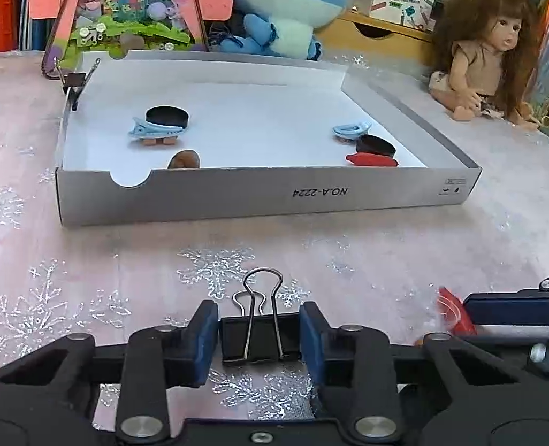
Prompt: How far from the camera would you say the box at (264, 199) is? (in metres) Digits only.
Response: 0.224

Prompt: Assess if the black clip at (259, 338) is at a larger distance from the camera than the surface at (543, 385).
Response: Yep.

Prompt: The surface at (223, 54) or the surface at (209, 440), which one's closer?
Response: surface at (209, 440)

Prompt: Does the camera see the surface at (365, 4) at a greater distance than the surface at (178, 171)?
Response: Yep.

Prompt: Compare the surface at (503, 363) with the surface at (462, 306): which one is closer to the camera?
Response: surface at (503, 363)

